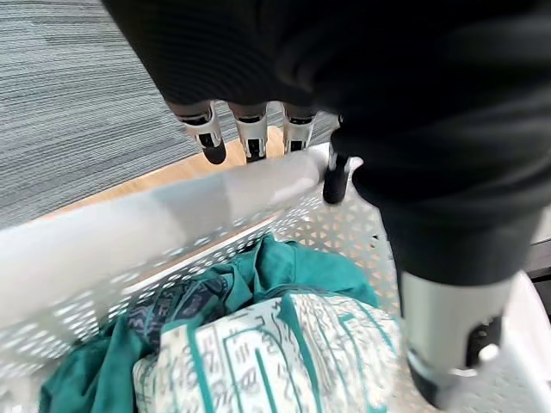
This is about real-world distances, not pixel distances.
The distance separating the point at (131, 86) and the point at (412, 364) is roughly 81.8 cm.
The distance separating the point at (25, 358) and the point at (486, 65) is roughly 17.2 cm.
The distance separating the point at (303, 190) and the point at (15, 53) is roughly 78.3 cm.
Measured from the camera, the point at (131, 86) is 67.1 cm away.
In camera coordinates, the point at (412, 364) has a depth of 7.3 cm.
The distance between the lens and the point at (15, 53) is 55.0 cm.
